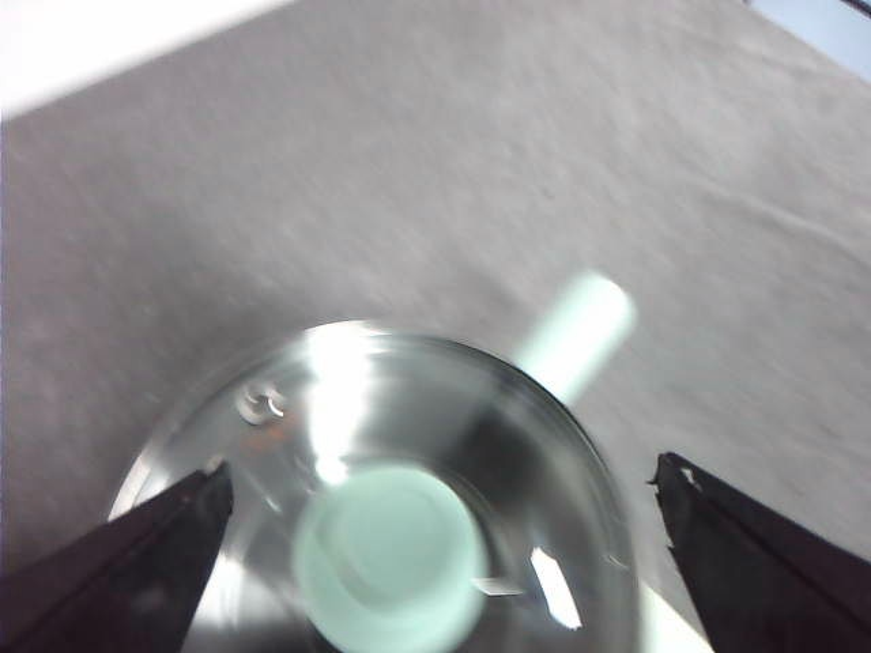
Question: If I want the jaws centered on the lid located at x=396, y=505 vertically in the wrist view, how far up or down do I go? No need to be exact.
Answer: 3 cm down.

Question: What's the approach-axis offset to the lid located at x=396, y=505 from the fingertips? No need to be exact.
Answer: 3 cm.

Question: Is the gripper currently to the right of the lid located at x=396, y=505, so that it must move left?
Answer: Yes.

